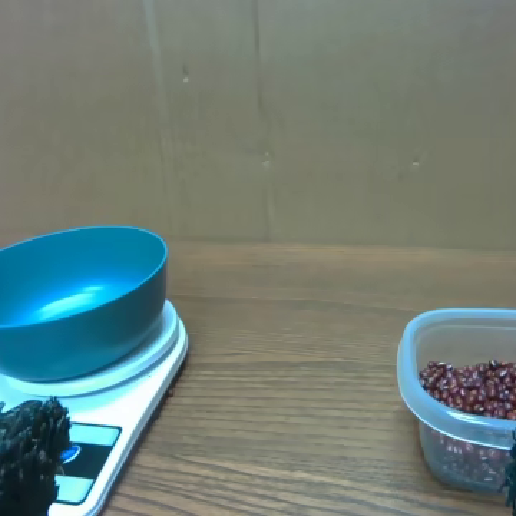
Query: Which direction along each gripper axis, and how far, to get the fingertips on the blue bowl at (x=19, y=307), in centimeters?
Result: Left 24.6 centimeters / down 14.1 centimeters / forward 28.1 centimeters
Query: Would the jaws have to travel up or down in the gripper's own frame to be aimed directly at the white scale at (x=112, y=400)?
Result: Down
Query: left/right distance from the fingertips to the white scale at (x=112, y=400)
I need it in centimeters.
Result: Left 13.5 centimeters
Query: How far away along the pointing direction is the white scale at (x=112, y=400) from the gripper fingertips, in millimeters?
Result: About 194 millimeters
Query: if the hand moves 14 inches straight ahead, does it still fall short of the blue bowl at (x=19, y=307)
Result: No
